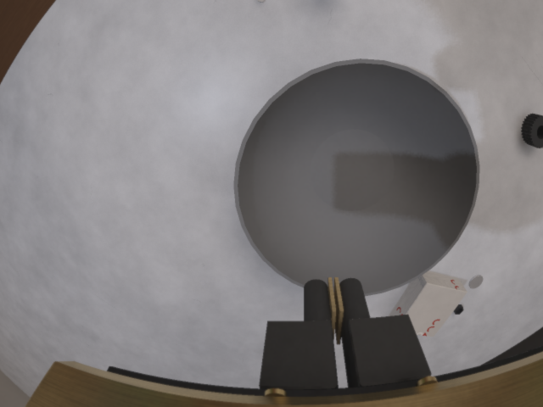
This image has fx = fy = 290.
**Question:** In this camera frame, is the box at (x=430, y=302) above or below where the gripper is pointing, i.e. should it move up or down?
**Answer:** down

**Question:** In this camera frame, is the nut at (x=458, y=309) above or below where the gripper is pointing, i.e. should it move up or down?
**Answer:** down

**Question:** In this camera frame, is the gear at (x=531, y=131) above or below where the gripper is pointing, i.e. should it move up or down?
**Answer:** up

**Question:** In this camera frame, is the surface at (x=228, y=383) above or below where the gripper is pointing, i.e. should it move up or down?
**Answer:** down

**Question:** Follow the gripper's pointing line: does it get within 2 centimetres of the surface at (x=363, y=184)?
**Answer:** nope

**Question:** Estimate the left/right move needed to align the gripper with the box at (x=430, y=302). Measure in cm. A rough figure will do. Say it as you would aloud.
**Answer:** thirteen centimetres to the right

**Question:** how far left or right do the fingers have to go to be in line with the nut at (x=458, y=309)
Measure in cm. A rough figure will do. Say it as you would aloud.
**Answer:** twenty centimetres to the right

